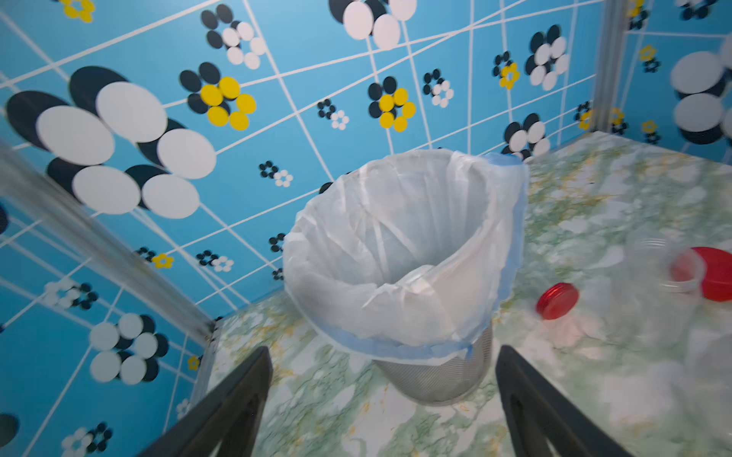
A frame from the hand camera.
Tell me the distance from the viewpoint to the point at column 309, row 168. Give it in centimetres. Roughly 59.2 centimetres from the viewpoint.
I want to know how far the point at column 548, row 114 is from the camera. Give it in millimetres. That's 693 millimetres.
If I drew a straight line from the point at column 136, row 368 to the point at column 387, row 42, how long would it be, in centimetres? Roughly 75.0 centimetres in a straight line.
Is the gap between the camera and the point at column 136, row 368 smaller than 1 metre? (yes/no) Yes
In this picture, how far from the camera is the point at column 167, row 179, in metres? Close to 0.513 metres.
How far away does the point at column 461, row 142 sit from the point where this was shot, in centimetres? The depth is 66.3 centimetres.
